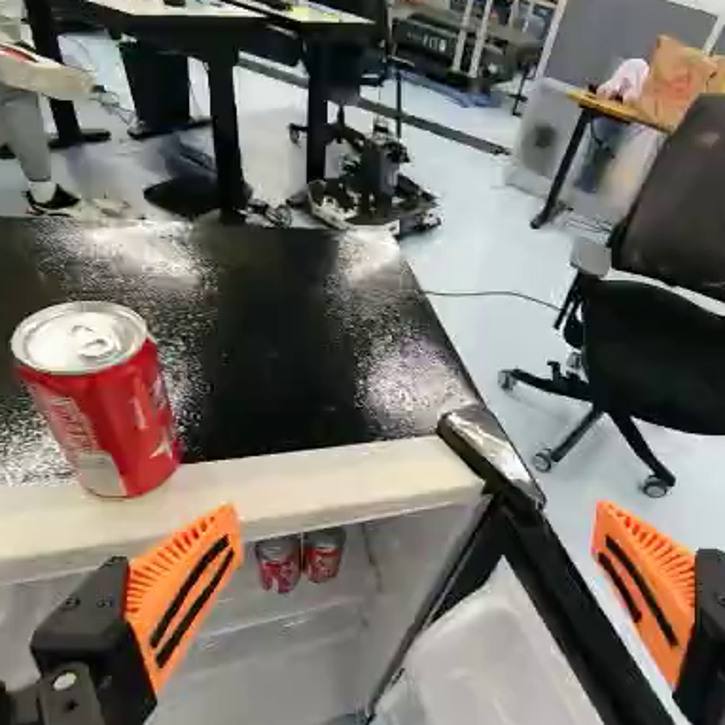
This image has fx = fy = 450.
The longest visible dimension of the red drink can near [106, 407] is 0.111m.
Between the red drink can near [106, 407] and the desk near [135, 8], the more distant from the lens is the desk.
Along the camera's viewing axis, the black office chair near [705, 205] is 1.171m out.
